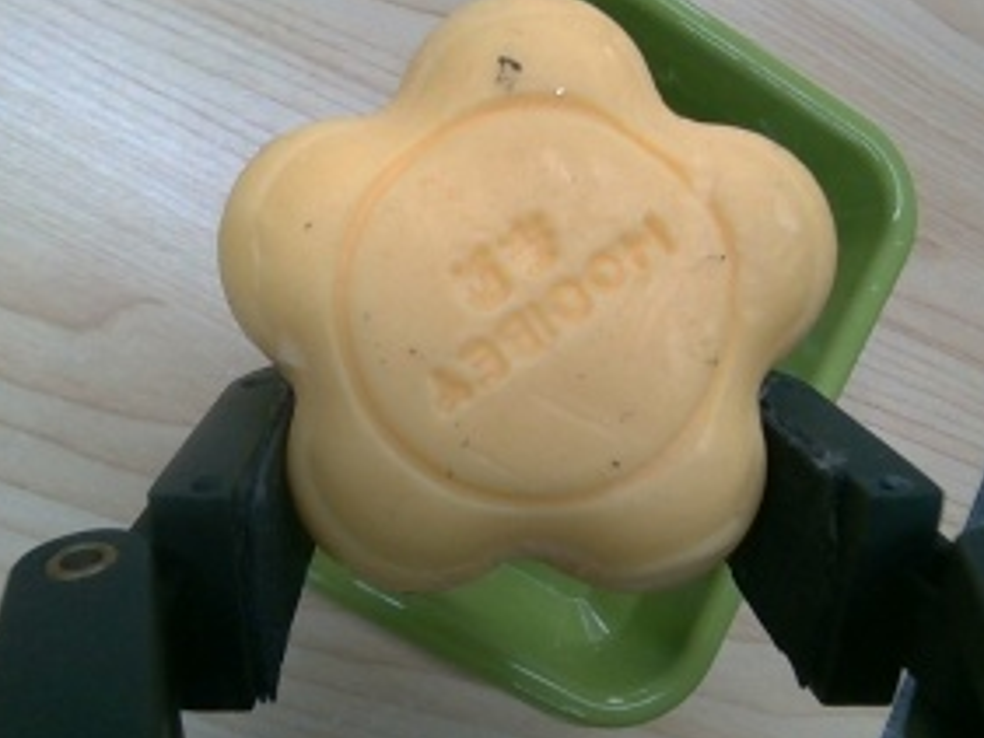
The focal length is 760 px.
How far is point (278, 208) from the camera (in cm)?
7.4
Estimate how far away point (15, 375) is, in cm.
15.9
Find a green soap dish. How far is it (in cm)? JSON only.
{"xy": [600, 652], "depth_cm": 15.2}
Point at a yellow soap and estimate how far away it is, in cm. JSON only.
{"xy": [527, 257], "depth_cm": 7.1}
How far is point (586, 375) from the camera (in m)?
0.073
